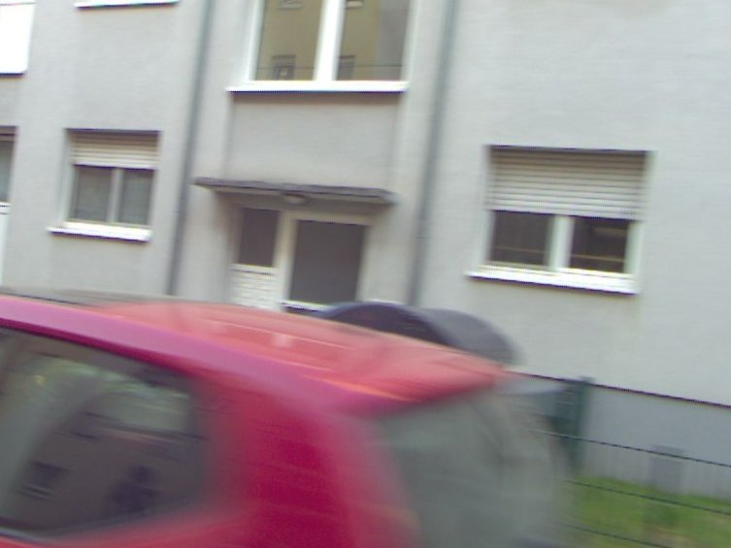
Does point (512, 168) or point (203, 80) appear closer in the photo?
point (512, 168)

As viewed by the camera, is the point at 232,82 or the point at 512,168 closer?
the point at 512,168

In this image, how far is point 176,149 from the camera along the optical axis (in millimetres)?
11295

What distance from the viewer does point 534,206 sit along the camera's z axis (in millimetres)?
10087

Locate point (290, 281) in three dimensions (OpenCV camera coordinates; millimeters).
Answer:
(-861, 87, 10929)

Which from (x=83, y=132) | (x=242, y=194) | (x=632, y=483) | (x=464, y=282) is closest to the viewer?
(x=632, y=483)

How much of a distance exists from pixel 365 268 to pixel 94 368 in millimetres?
8470

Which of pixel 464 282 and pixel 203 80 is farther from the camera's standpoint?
pixel 203 80

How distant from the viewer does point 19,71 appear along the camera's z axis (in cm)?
1253

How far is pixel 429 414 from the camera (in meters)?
2.06

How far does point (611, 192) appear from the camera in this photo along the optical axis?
986 cm

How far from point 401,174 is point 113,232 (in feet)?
12.5

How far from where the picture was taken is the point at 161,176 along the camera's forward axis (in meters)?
11.3

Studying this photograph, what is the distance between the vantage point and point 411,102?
1037 cm

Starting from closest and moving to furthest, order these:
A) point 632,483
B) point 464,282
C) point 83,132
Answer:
1. point 632,483
2. point 464,282
3. point 83,132

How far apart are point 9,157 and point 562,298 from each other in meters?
7.59

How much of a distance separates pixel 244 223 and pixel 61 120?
287 centimetres

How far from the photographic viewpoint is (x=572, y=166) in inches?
394

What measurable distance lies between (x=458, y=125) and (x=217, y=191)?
2.72m

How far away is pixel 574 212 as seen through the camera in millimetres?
9936

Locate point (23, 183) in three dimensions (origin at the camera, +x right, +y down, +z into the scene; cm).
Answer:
(-447, -116, 1204)

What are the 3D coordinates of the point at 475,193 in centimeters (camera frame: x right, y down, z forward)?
(105, -78, 1011)

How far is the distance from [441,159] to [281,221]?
1.98m
